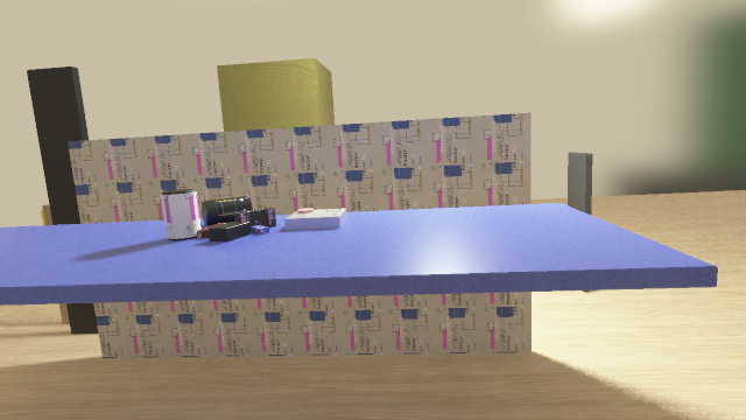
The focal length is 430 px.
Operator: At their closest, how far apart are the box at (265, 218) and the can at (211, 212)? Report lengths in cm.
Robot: 12 centimetres
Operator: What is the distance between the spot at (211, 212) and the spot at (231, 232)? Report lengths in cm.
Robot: 23 centimetres
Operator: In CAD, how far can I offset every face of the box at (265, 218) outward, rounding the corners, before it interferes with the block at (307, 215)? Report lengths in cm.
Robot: 4 centimetres
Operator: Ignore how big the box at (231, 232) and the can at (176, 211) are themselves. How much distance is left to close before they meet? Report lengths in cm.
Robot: 6 centimetres
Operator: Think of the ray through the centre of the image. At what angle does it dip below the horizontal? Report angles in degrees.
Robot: 9°
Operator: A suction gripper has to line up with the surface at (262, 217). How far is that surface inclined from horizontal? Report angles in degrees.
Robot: 90°
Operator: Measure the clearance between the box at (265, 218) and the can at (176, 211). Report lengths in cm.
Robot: 8 centimetres
